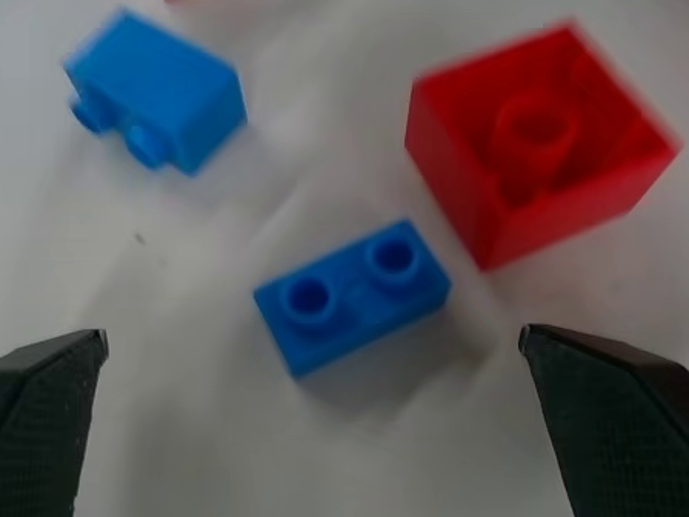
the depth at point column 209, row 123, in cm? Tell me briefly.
Depth: 12.9 centimetres.
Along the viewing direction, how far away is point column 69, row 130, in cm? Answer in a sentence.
Its depth is about 14.8 centimetres.
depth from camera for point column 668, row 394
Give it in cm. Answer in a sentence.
The camera is 7.2 centimetres from point column 668, row 394.
